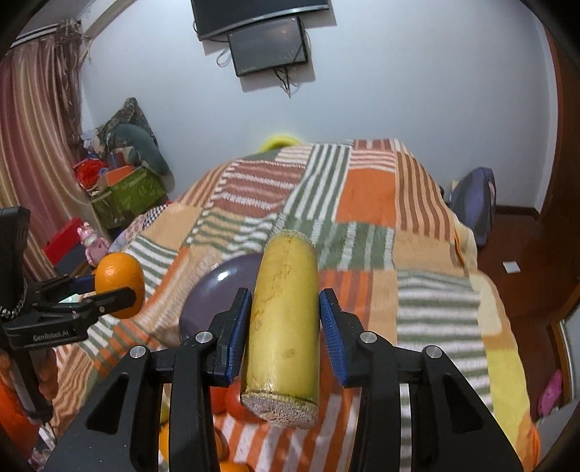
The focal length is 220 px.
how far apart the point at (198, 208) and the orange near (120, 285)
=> 359 mm
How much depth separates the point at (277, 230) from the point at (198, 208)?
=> 88 mm
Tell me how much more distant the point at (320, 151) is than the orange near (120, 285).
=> 400 mm
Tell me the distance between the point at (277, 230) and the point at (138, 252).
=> 303 mm
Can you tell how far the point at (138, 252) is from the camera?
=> 408 mm
